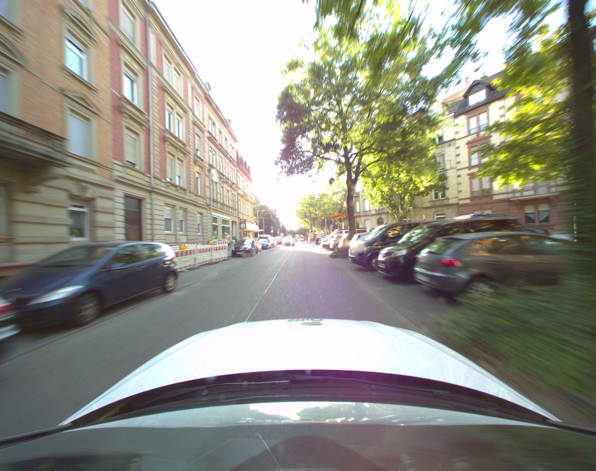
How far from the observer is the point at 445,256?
4609 mm

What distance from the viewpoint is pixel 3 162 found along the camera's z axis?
701 centimetres

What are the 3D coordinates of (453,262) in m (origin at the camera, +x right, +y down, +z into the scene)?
(3.04, 0.55, 4.47)

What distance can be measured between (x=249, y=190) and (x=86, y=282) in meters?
38.6

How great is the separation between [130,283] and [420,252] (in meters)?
7.15

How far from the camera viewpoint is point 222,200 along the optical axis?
27298 millimetres

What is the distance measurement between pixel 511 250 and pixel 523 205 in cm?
2688

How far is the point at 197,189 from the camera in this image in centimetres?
2148

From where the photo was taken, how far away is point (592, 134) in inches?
102

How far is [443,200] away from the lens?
1156 inches

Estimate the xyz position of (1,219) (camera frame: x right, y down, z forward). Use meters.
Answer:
(-9.76, -0.48, 7.24)

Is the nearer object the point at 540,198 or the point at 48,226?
the point at 48,226

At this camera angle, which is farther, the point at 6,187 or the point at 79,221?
the point at 79,221

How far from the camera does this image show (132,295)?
5549 mm

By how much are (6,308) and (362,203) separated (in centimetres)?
4084

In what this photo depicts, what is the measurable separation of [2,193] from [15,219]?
2.99 ft

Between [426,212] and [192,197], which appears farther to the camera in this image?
[426,212]

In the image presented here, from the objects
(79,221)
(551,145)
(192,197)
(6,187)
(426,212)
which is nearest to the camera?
(551,145)

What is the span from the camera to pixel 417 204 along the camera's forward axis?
32.2 metres

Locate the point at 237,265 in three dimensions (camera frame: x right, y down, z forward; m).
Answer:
(-3.87, 1.82, 13.29)

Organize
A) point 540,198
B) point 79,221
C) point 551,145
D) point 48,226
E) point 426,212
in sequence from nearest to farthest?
point 551,145
point 48,226
point 79,221
point 540,198
point 426,212

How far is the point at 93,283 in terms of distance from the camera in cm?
446

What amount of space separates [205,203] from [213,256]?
1007 centimetres
